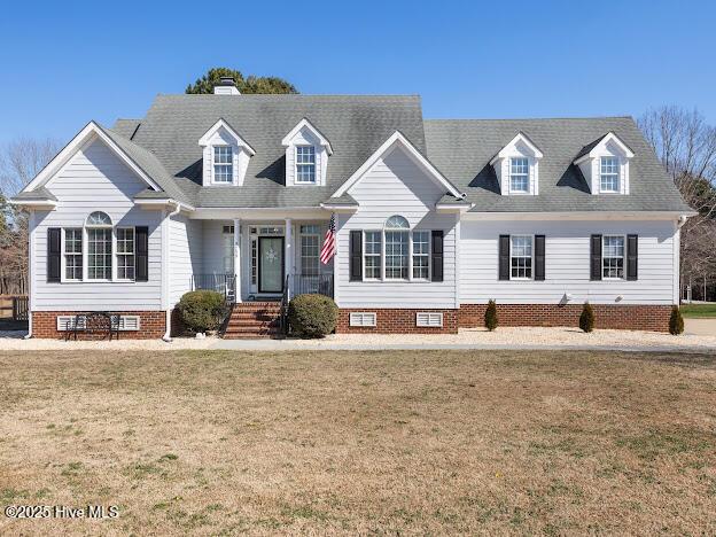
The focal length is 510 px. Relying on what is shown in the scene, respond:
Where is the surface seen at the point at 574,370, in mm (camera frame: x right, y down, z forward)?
(4920, 2310, 11711)

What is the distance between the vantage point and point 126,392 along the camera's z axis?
31.7 feet

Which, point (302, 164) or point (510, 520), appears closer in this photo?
point (510, 520)

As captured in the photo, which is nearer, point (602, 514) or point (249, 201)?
point (602, 514)

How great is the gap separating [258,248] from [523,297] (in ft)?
34.1

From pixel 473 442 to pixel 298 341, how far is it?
33.2 ft

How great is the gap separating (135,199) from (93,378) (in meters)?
7.18

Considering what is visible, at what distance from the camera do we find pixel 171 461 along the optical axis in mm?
6160

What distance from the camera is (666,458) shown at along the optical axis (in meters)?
6.27

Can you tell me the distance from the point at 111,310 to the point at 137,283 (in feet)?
3.96

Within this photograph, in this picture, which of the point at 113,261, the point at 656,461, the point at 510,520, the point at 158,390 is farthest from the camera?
the point at 113,261

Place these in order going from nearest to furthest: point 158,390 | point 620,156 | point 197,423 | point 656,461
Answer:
point 656,461 → point 197,423 → point 158,390 → point 620,156

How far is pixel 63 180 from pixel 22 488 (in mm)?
13816

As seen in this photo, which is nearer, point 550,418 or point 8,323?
point 550,418

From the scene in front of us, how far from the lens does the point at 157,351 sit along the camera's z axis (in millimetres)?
14664

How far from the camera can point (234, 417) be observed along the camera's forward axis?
8.02 metres

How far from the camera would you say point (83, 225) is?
1670 centimetres

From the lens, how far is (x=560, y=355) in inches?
541

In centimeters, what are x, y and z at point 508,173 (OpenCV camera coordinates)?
(593, -372, 2023)

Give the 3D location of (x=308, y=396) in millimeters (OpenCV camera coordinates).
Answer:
(-905, 2320, 9336)

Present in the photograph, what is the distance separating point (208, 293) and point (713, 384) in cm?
1433

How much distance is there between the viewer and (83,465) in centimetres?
607

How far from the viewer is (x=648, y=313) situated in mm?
19406
